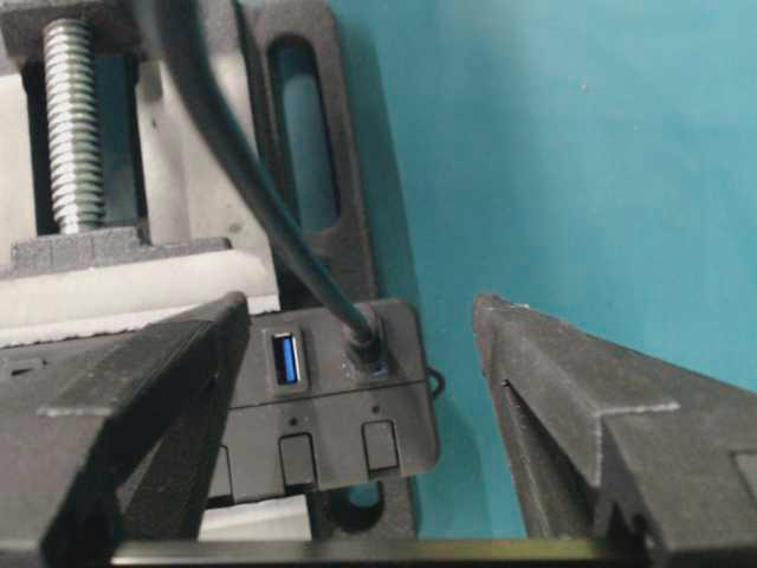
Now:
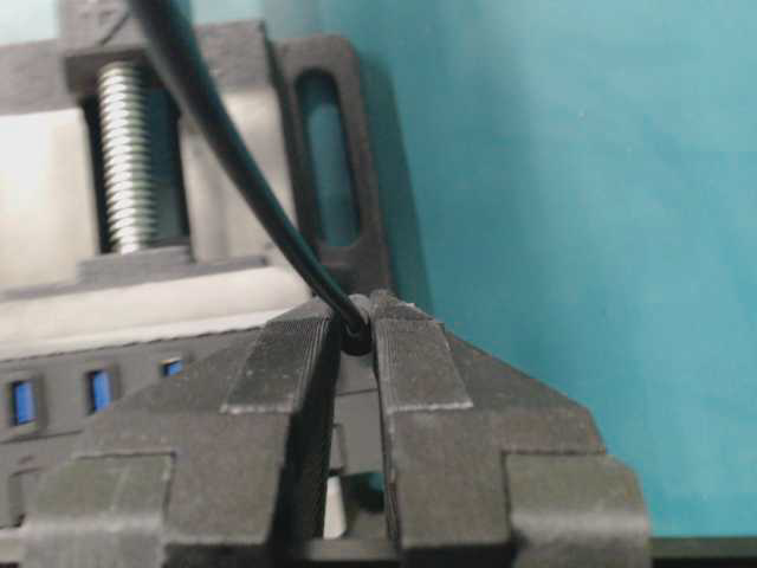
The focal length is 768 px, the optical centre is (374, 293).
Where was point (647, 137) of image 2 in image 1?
[656, 115]
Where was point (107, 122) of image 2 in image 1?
[50, 87]
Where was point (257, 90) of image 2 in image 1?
[222, 55]
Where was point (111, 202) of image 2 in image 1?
[54, 177]
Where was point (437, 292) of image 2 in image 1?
[424, 284]
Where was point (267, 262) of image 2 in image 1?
[232, 245]
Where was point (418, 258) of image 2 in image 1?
[403, 246]
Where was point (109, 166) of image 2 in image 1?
[52, 136]
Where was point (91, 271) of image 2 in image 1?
[27, 255]
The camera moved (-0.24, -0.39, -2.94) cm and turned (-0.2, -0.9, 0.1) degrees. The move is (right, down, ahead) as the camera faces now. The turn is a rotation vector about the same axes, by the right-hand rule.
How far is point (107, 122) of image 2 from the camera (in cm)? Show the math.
Same point in image 1: (50, 87)
Lens distortion: small
With the camera's turn undone = (50, 87) rotated by (0.2, 0.9, -0.1) degrees = (63, 86)
Shift in x = 63 - 107 = -44 px
Pixels from centre = 63 - 374 = -311 px
Depth = (focal length · move right - pixels from centre · move ahead) / shift = (768 · (-0.24) - (-311) · (-2.94)) / (-44) = (-184.32 - 914.34) / (-44) = -1098.66 / (-44) = 25.0 cm
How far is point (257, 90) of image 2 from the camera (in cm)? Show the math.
Same point in image 1: (222, 55)
Lens distortion: small
With the camera's turn undone = (222, 55) rotated by (0.2, 0.9, -0.1) degrees = (234, 53)
Shift in y = 53 - 90 = -37 px
Pixels from centre = 53 - 293 = -240 px
Depth = (focal length · move down - pixels from centre · move ahead) / shift = (768 · (-0.39) - (-240) · (-2.94)) / (-37) = (-299.52 - 705.6) / (-37) = -1005.12 / (-37) = 27.2 cm
